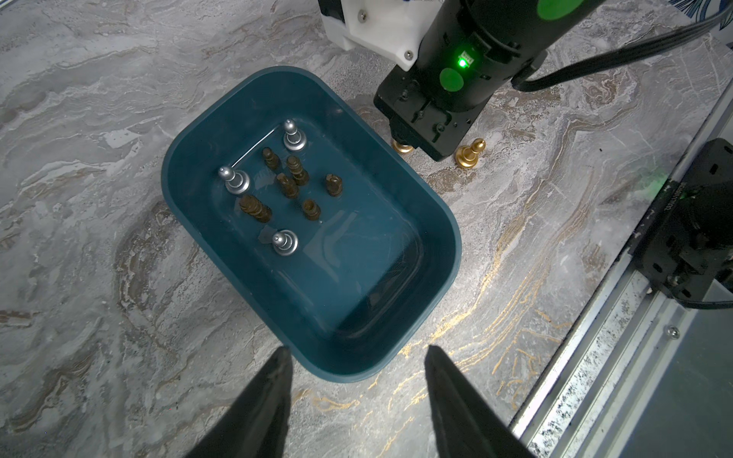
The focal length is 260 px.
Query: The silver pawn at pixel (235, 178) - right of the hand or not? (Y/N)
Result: N
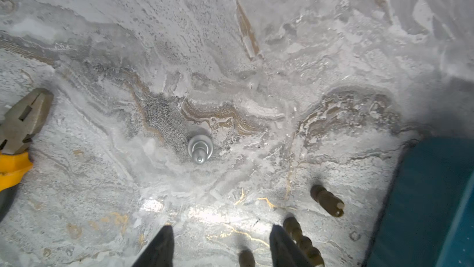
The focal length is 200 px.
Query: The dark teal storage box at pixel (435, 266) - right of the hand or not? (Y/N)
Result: Y
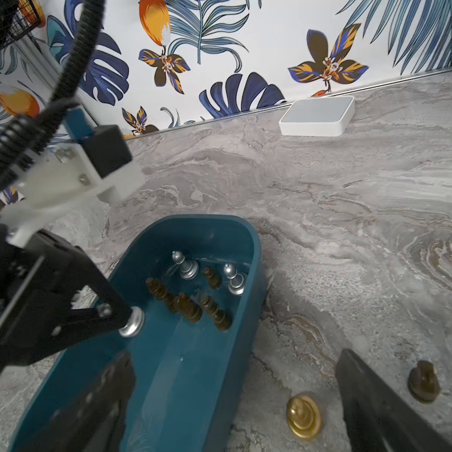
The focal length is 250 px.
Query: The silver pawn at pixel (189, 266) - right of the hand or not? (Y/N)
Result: N
